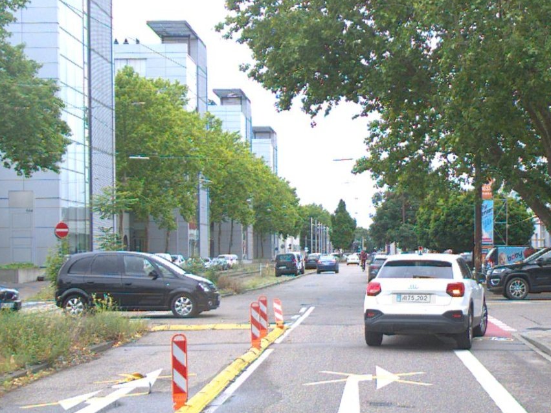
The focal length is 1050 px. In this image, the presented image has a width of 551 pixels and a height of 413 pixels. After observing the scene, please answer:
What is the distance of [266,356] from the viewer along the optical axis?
1632cm

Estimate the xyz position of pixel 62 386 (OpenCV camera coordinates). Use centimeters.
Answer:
(-268, 216, 1341)

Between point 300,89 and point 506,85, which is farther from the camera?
point 300,89

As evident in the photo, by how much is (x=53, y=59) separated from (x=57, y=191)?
8653 millimetres

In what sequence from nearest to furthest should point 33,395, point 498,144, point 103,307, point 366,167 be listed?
1. point 33,395
2. point 103,307
3. point 498,144
4. point 366,167

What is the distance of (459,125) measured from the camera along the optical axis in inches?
1497

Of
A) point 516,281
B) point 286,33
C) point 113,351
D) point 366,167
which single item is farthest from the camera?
point 366,167

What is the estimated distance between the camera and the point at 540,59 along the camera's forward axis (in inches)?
1206

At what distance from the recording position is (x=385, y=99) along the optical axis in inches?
1610

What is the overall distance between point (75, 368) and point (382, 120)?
32911mm

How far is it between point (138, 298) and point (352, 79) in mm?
16335

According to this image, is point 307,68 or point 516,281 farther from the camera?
point 307,68

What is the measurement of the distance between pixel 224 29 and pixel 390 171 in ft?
28.1

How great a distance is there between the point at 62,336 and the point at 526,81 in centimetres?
2118

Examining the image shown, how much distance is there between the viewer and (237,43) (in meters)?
39.7

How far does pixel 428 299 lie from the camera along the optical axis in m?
16.5

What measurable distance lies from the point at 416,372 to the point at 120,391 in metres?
3.93

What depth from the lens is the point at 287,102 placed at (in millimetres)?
38137

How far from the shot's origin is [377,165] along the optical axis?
1785 inches

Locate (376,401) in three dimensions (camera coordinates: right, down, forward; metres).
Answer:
(1.09, 2.02, 11.25)

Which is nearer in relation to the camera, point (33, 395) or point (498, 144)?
point (33, 395)

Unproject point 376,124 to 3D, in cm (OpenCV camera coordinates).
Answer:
(455, -352, 4708)

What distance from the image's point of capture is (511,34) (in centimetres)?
3079
